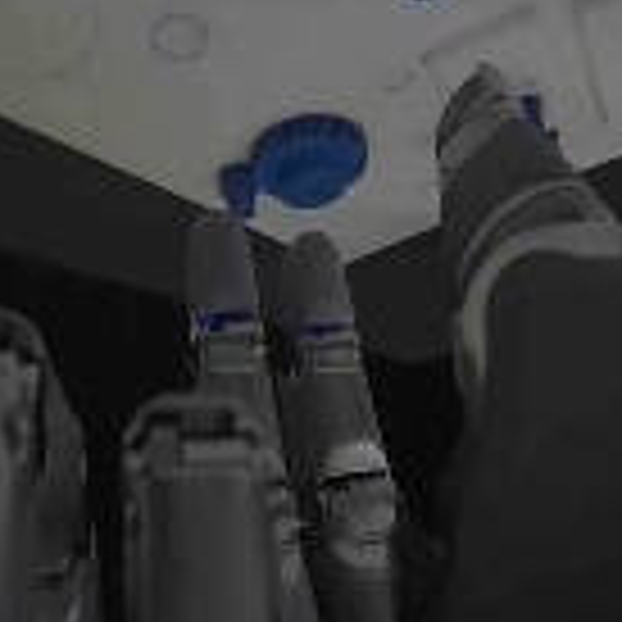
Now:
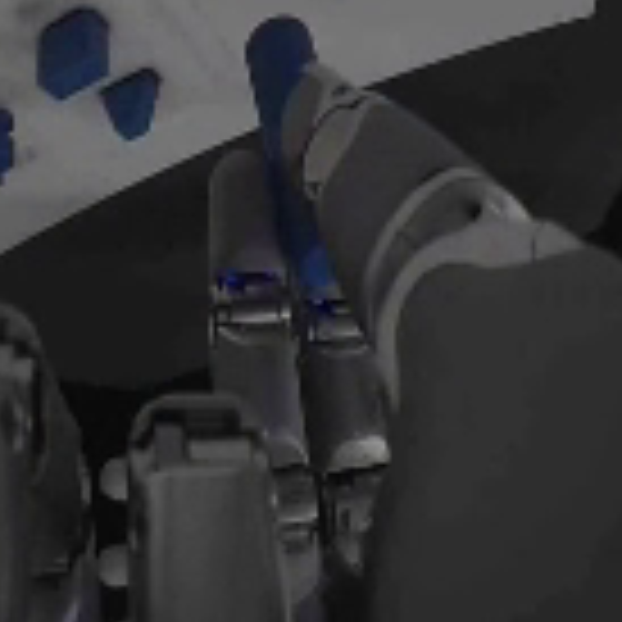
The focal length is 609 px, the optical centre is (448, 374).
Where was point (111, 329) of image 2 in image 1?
[432, 311]
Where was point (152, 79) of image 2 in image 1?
[557, 138]
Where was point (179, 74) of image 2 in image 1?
[570, 134]
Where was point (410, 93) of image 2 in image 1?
out of view
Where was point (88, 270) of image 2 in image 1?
[439, 264]
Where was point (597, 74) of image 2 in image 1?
out of view
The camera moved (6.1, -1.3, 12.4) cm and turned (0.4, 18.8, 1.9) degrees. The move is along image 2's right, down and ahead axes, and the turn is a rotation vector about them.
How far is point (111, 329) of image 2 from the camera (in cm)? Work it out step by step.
In image 1: (432, 311)
Lens distortion: too large to triangulate
Estimated depth ~ 45.9 cm
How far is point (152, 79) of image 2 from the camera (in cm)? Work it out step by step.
In image 1: (557, 138)
Lens distortion: too large to triangulate
Estimated depth ~ 20.6 cm
